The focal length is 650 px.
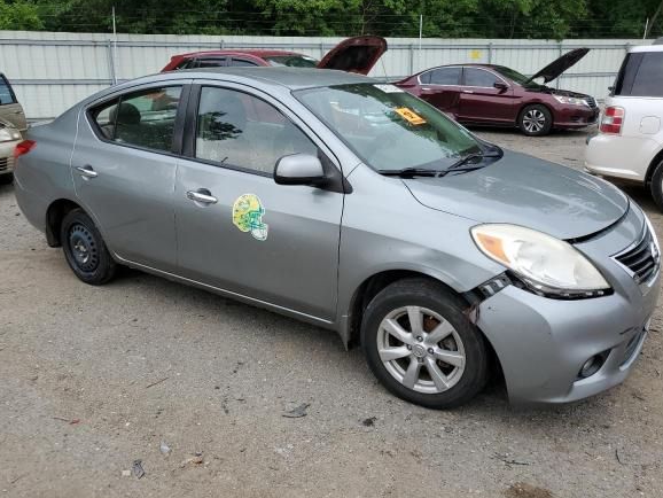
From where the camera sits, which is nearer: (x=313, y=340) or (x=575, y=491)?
(x=575, y=491)

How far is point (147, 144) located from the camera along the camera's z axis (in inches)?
170

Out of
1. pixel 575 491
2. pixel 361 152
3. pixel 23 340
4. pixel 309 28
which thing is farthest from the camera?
pixel 309 28

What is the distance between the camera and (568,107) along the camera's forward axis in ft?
41.1

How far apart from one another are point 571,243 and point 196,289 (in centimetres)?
291

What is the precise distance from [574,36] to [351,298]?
27.0m

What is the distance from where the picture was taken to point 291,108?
3.65 meters

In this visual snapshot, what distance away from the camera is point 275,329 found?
4.25 m

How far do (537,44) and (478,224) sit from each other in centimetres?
1828

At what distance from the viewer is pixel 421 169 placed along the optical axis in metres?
3.57

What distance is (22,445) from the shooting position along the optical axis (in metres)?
3.07

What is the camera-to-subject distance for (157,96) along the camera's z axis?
4.30 metres

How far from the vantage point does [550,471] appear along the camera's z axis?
2850 millimetres

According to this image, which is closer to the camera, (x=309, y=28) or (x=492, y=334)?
(x=492, y=334)

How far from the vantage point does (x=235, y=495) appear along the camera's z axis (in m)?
2.73

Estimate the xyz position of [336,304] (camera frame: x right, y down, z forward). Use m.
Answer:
(0.03, 0.30, 3.48)

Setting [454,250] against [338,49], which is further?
[338,49]

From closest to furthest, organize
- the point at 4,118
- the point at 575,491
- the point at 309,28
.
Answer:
the point at 575,491 → the point at 4,118 → the point at 309,28

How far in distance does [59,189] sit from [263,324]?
188 centimetres

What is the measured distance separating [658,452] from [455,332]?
105 centimetres

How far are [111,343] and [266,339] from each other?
97 centimetres

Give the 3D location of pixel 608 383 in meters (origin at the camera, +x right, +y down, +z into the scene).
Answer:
(1.29, 0.63, 3.02)

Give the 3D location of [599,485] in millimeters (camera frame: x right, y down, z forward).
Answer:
(1128, 998, 2742)
